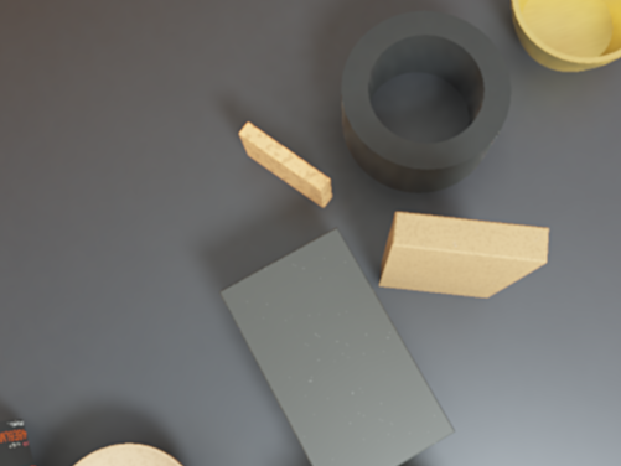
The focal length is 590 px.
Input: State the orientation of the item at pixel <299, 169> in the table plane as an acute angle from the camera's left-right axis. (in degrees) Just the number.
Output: 37
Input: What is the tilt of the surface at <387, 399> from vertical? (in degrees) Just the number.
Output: 90
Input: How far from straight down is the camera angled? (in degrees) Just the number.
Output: 15
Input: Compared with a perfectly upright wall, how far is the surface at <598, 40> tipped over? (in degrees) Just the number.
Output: 90
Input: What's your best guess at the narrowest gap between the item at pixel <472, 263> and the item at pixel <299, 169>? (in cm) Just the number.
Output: 5.7
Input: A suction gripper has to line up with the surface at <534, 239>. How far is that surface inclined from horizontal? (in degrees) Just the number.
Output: 0
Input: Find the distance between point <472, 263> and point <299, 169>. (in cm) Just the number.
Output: 13.9
